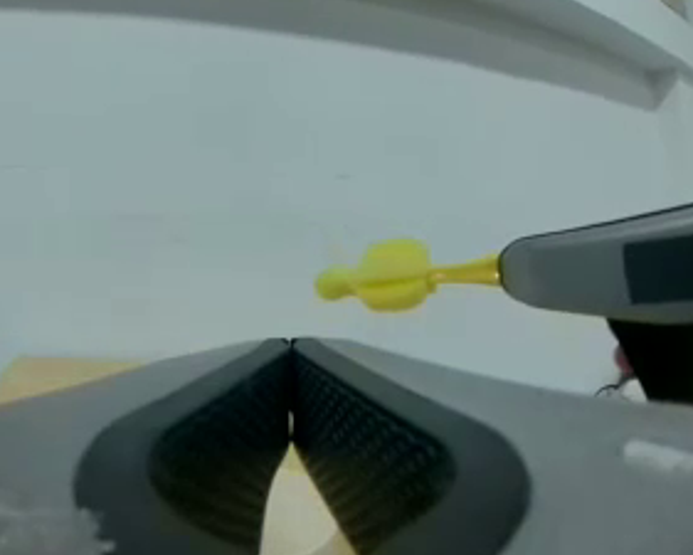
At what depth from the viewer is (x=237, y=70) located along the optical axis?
53.9cm

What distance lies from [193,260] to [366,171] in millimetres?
356

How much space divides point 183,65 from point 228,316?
1.459 feet

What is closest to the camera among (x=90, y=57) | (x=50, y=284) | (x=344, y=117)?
(x=90, y=57)

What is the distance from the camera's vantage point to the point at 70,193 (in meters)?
0.480

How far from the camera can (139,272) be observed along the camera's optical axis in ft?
1.852

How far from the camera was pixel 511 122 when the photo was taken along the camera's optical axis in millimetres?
839

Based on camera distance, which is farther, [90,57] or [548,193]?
[548,193]

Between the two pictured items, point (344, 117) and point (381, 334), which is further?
point (381, 334)

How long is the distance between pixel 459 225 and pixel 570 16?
611 millimetres

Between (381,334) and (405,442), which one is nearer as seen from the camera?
(405,442)

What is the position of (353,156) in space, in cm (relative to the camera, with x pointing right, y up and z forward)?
(1.8, 22.2, 67.6)

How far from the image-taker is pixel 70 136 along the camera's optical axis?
1.491 feet

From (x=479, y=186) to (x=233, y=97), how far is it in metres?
0.577

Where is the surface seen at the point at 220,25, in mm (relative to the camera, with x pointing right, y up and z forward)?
(-206, 417, 503)

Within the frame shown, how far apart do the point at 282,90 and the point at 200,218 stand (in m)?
0.268

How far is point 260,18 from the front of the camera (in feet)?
1.731

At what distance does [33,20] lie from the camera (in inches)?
14.38

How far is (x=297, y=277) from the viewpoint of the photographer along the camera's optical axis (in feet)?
2.261

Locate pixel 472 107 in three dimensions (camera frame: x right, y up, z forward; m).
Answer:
(0.297, 0.363, 0.775)

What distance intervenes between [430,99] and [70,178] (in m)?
0.705

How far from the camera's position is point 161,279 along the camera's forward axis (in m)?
0.584

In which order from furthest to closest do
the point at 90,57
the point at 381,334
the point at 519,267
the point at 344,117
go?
1. the point at 381,334
2. the point at 344,117
3. the point at 90,57
4. the point at 519,267
